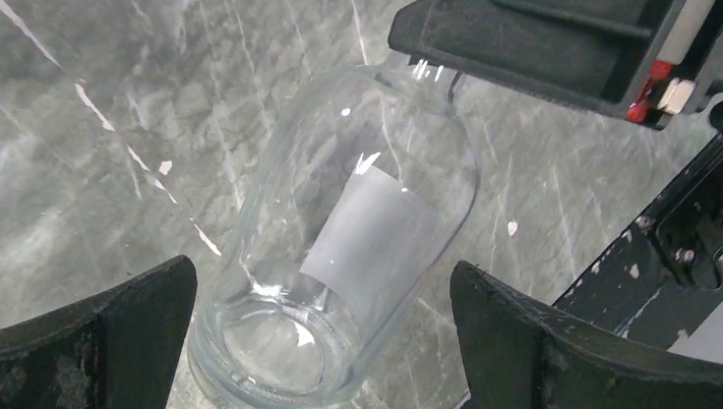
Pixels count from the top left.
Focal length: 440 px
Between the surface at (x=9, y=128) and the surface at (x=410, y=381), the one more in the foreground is the surface at (x=9, y=128).
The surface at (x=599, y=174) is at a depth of 35.9 centimetres.
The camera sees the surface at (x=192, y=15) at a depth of 25.1 centimetres.
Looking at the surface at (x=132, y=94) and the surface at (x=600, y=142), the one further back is the surface at (x=600, y=142).
